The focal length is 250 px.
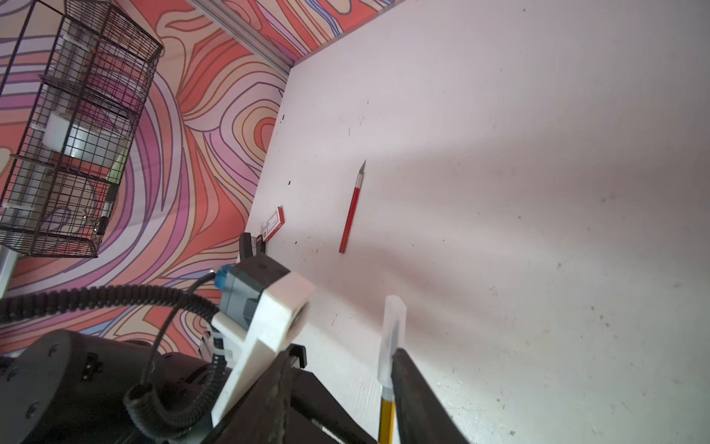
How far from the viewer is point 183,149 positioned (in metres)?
0.581

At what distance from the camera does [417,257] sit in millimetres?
291

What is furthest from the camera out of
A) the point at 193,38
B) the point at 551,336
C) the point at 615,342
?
the point at 193,38

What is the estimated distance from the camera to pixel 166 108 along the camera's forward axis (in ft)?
1.811

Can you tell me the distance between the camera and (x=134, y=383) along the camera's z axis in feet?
0.508

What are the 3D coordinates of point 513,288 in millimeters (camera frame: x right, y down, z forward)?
(152, 55, 220)

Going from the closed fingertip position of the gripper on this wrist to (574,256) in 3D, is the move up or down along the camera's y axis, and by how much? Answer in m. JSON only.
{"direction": "up", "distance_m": 0.025}

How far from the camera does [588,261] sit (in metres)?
0.192

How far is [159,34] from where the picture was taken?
0.528m

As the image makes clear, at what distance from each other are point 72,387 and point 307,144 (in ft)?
1.505

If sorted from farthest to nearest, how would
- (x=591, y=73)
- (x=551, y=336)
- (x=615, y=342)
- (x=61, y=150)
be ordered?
(x=61, y=150) → (x=591, y=73) → (x=551, y=336) → (x=615, y=342)

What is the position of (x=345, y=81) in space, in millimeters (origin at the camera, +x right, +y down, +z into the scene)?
(6, -250, 477)

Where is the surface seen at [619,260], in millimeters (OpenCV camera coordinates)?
(202, 27, 181)

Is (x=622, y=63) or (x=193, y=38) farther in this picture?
(x=193, y=38)

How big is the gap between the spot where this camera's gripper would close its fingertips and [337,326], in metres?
0.270

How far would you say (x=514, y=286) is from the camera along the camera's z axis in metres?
0.221

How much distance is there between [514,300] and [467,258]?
0.171 feet

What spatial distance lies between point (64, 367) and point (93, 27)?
547 millimetres

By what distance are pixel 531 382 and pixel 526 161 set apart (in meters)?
0.179

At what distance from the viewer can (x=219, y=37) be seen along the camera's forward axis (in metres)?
0.595

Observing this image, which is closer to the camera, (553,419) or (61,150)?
(553,419)

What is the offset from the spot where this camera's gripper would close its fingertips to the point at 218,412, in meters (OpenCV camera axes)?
(-0.072, 0.052, 0.048)

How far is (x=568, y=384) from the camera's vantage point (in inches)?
7.24

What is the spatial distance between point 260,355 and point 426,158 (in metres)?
0.271

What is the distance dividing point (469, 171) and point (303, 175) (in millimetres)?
318

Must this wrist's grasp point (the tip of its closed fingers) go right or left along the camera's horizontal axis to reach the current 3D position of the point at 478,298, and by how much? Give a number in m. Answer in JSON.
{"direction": "right", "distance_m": 0.129}
